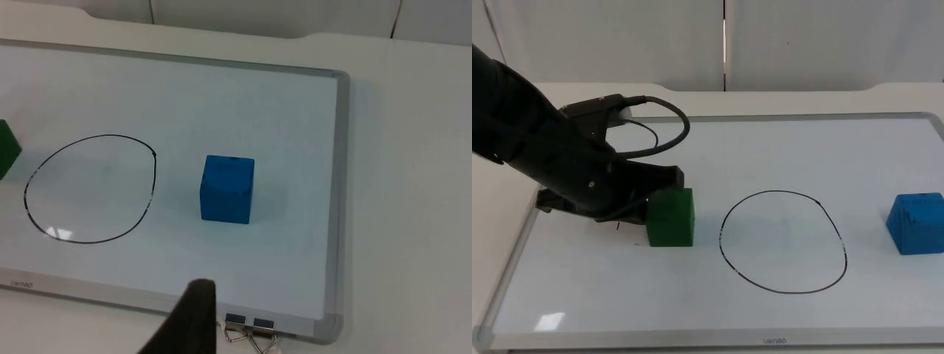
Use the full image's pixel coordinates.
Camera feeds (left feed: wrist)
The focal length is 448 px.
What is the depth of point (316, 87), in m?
0.622
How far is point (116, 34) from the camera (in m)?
0.727
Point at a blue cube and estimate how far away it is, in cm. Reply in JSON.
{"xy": [227, 188], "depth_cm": 43.4}
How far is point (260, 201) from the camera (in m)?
0.490
